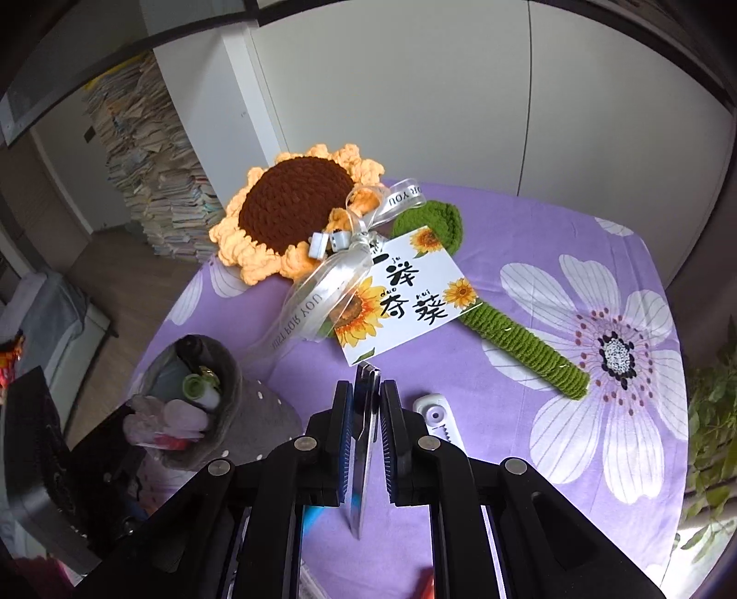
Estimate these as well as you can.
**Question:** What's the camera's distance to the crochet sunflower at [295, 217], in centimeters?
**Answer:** approximately 25.6 centimeters

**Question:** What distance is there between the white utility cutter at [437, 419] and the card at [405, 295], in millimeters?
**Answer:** approximately 97 millimeters

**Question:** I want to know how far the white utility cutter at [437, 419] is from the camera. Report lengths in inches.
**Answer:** approximately 6.7 inches

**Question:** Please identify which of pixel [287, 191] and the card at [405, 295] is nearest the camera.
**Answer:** the card at [405, 295]

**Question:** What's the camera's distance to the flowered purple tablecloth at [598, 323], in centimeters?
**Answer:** approximately 19.8 centimeters

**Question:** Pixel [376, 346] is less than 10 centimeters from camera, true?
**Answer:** no

